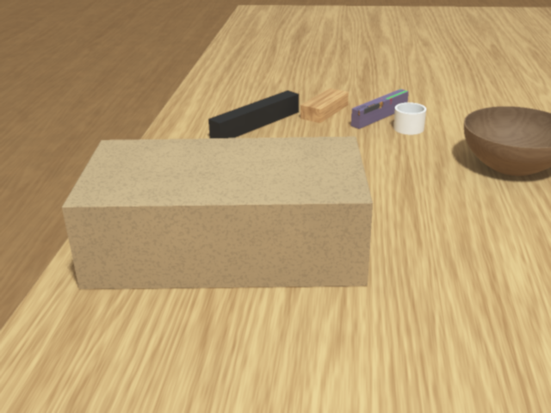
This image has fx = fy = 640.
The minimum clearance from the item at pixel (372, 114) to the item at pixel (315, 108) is 32 mm.
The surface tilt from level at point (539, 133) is 57 deg.
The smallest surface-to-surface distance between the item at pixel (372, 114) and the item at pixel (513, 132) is 106 mm.
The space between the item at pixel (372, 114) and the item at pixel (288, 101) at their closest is 67 mm.
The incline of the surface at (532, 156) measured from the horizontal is 79 deg.
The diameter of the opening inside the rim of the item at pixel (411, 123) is 27 mm.
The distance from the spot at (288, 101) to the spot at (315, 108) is 33 mm.
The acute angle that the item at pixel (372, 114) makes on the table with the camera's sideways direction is 43 deg.
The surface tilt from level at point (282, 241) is 90 deg.
